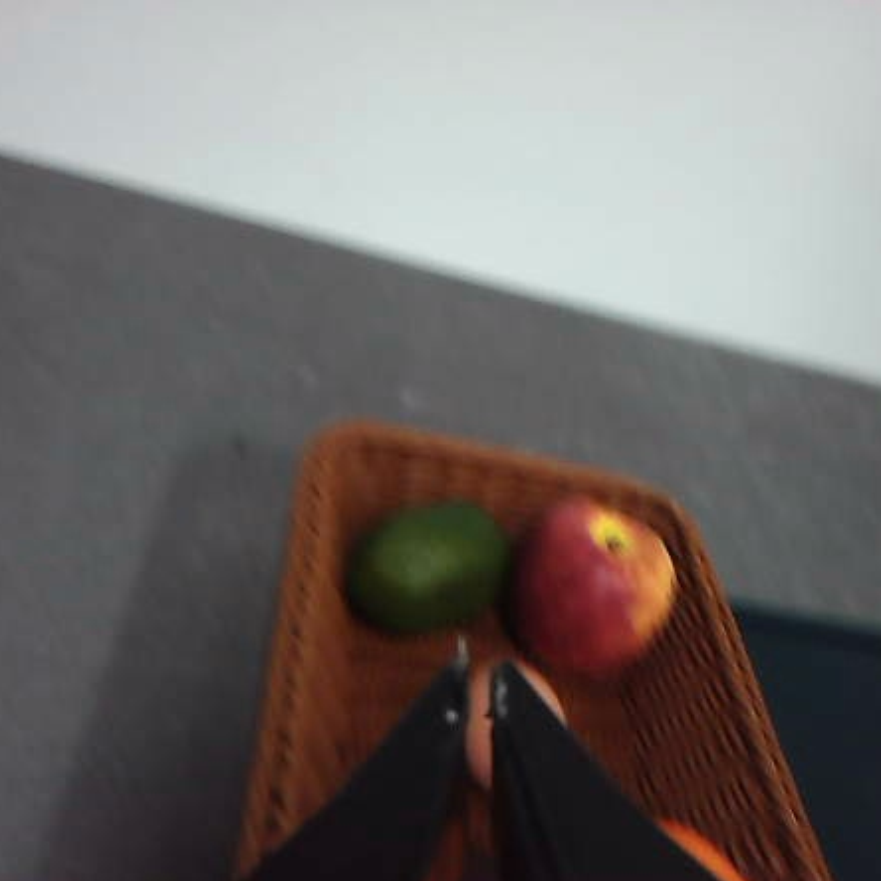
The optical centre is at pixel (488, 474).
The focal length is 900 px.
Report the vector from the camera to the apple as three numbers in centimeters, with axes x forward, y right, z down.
(37.6, 4.5, 4.7)
